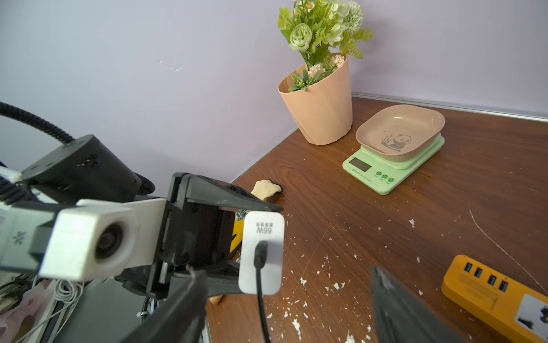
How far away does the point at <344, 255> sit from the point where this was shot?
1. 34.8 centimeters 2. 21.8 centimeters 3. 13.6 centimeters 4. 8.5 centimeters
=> 1
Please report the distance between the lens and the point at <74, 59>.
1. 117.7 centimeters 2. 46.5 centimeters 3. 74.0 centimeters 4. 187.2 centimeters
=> 2
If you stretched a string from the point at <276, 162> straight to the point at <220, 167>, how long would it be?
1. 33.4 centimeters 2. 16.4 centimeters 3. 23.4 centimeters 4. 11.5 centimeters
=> 3
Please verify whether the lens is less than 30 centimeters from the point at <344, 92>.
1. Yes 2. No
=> 2
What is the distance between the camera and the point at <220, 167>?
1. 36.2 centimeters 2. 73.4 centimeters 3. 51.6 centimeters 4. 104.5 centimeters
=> 2
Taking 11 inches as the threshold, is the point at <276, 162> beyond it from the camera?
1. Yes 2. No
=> 1
